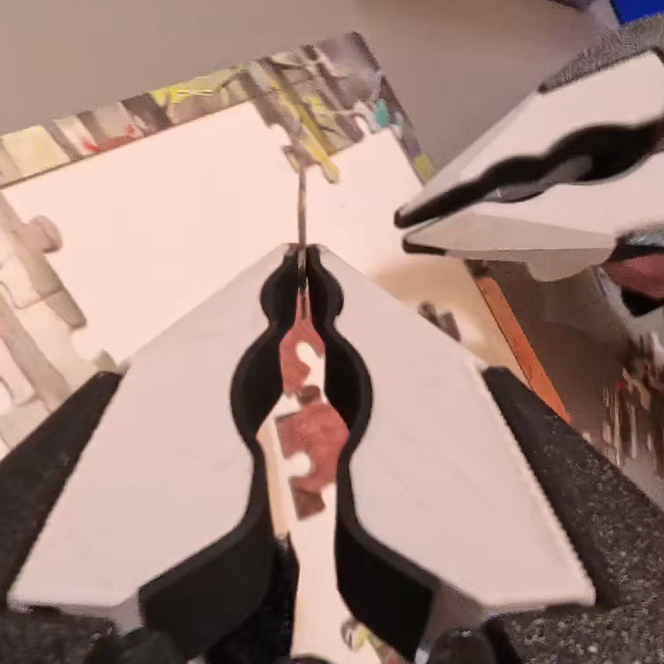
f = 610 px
**Which one is more in the foreground, the spot at pixel column 445, row 564 or the spot at pixel column 215, row 51? Use a full sentence.**
Comparing the spot at pixel column 445, row 564 and the spot at pixel column 215, row 51, the smaller distance from the camera belongs to the spot at pixel column 445, row 564.

**Which one is more in the foreground, the spot at pixel column 641, row 531 or the spot at pixel column 207, row 367? Use a full sentence.**
Comparing the spot at pixel column 641, row 531 and the spot at pixel column 207, row 367, the smaller distance from the camera belongs to the spot at pixel column 641, row 531.

**Which one is more in the foreground, the spot at pixel column 39, row 514 or the spot at pixel column 458, row 99? Use a full sentence.**
Comparing the spot at pixel column 39, row 514 and the spot at pixel column 458, row 99, the smaller distance from the camera belongs to the spot at pixel column 39, row 514.

**How far does the camera sit from the spot at pixel column 584, row 385? Use a full sentence.**
Along the camera's viewing axis, the spot at pixel column 584, row 385 is 332 millimetres out.

**how far is the spot at pixel column 207, row 367 from the spot at pixel column 215, row 51 in real life
Use a full sentence.**
The spot at pixel column 215, row 51 and the spot at pixel column 207, row 367 are 167 millimetres apart.

**Quick check: how far is the spot at pixel column 445, row 564 from the spot at pixel column 458, row 99? Use a full sentence.**
The direct distance between the spot at pixel column 445, row 564 and the spot at pixel column 458, row 99 works out to 294 millimetres.

